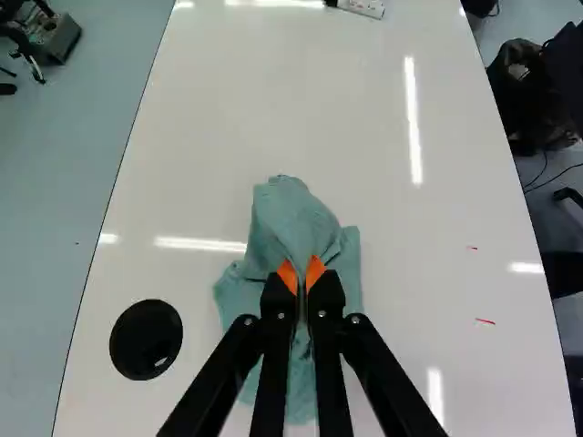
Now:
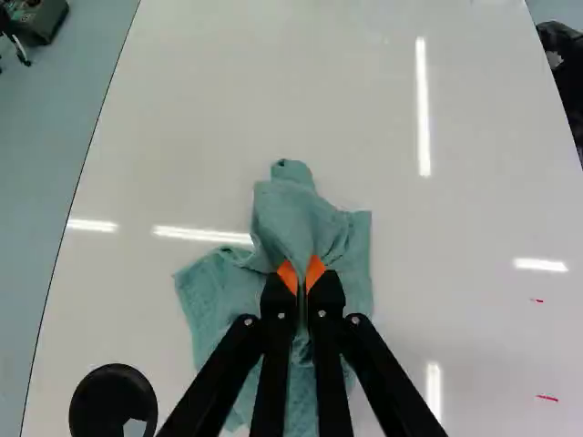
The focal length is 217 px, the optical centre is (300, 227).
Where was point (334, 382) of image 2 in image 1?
on the gripper
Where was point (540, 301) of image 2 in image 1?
[475, 248]
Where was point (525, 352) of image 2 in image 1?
[463, 285]
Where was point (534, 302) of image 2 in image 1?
[469, 249]
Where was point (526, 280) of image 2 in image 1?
[463, 233]
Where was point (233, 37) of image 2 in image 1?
[239, 60]
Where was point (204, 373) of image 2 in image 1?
on the gripper
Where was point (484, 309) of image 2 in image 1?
[430, 253]
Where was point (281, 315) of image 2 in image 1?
on the gripper
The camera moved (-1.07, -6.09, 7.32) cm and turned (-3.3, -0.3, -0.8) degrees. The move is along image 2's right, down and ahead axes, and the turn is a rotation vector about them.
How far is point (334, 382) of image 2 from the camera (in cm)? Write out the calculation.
In image 1: it moves with the camera, so can't triangulate
Estimated depth ≈ 9.2 cm
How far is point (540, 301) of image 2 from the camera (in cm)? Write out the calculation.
In image 1: (475, 248)
Lens distortion: too large to triangulate
Estimated depth ≈ 21.3 cm
